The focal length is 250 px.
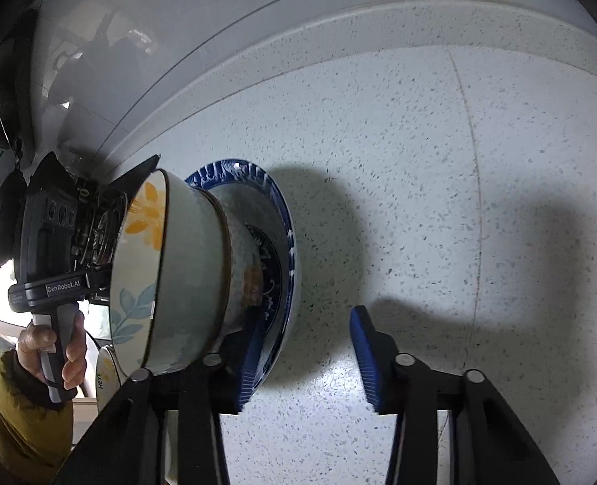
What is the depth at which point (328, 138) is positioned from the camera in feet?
0.617

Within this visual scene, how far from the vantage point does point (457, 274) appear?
118mm

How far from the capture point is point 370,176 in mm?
161

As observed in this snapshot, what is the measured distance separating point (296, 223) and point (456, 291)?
0.119 m

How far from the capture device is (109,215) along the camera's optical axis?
1.331 feet

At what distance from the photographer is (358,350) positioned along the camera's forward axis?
0.315 ft

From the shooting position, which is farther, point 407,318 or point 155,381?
point 407,318

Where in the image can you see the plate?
(283, 220)

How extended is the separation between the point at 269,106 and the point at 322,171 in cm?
12.4

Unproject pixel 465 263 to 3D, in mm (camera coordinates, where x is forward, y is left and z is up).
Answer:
(117, -94, -11)

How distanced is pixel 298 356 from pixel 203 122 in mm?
336

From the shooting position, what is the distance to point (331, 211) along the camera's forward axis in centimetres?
17.0

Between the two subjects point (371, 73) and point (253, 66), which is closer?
point (371, 73)

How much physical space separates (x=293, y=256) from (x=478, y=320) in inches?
4.25

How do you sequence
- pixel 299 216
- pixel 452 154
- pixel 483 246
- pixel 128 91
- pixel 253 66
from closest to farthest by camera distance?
pixel 483 246 → pixel 452 154 → pixel 299 216 → pixel 253 66 → pixel 128 91

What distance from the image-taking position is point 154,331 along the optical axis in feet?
0.252

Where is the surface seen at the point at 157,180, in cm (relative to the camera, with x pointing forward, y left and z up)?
(12.9, 8.5, 3.8)

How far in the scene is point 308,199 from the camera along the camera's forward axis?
0.183 meters
